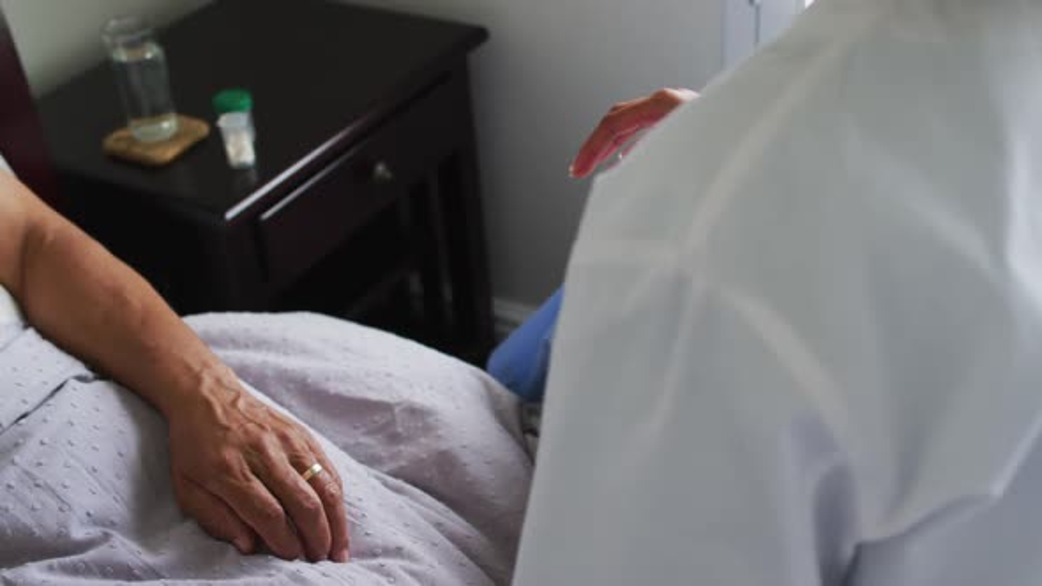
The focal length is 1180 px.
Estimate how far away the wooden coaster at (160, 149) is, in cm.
149.1
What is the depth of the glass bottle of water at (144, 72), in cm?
150.0
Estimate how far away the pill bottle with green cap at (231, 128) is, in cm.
144.1
